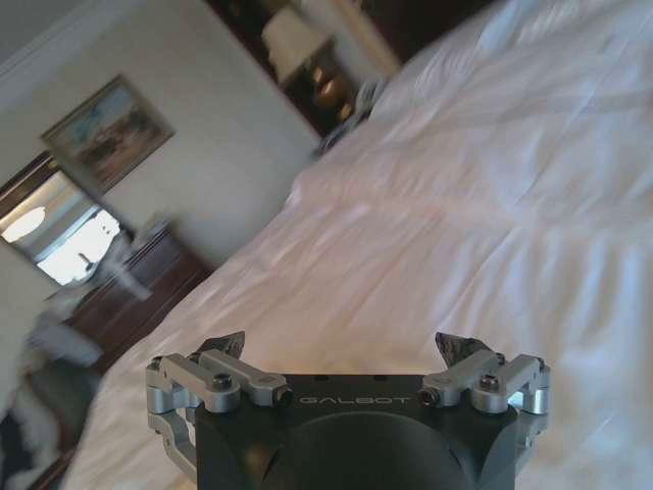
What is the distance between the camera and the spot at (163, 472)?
68.3cm
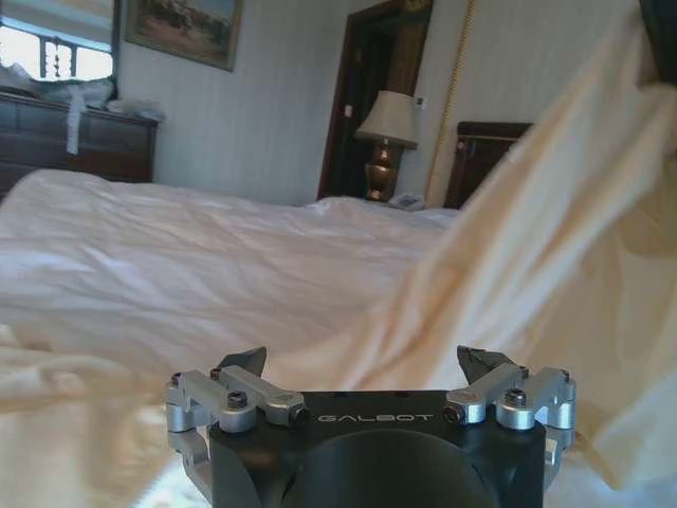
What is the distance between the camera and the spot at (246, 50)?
343.5cm
